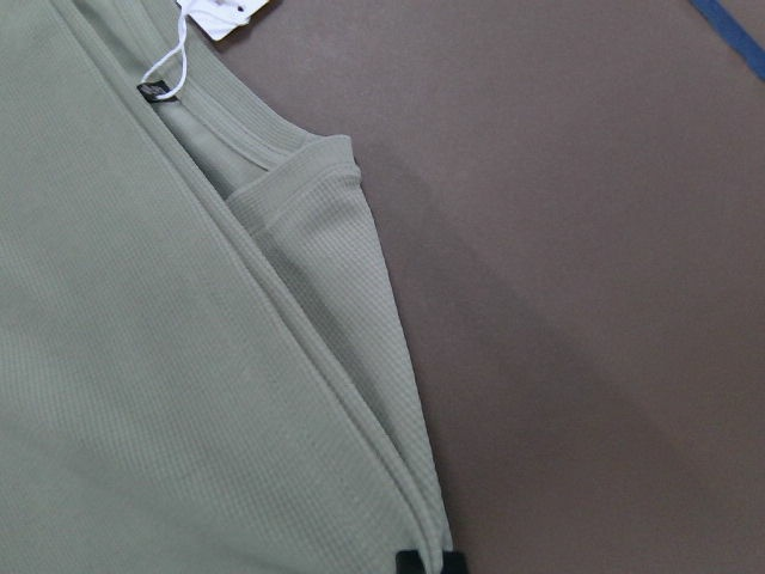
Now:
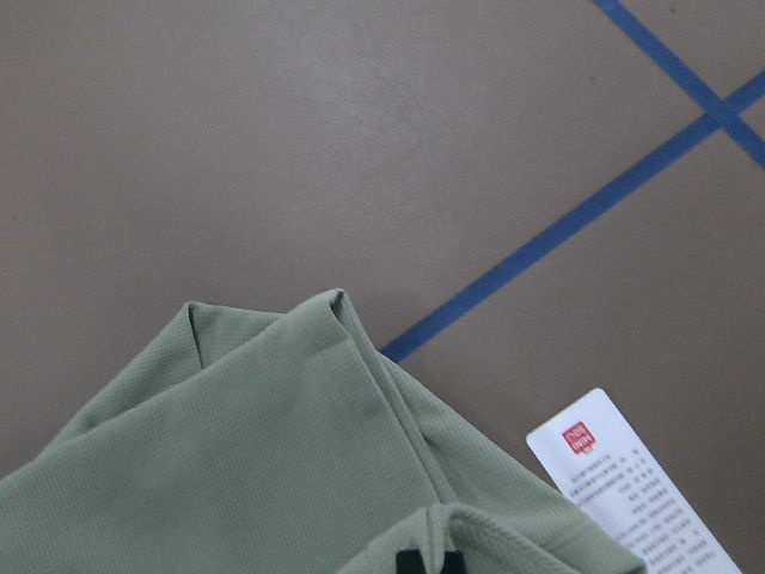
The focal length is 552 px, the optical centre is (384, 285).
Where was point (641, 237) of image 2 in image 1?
out of view
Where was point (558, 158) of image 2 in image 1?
out of view
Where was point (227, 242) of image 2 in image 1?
out of view
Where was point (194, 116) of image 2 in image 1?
out of view
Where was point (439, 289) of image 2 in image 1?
out of view
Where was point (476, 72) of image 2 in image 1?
out of view
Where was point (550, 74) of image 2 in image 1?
out of view
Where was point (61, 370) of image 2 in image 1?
out of view
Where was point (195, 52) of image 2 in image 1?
out of view
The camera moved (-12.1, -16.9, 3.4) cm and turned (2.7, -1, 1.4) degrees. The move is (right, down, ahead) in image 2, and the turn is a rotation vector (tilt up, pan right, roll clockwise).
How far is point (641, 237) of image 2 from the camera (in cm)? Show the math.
In image 1: out of view, so can't triangulate
Depth ~ 24.5 cm
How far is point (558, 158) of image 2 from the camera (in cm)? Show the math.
In image 1: out of view, so can't triangulate
Depth ~ 25.8 cm
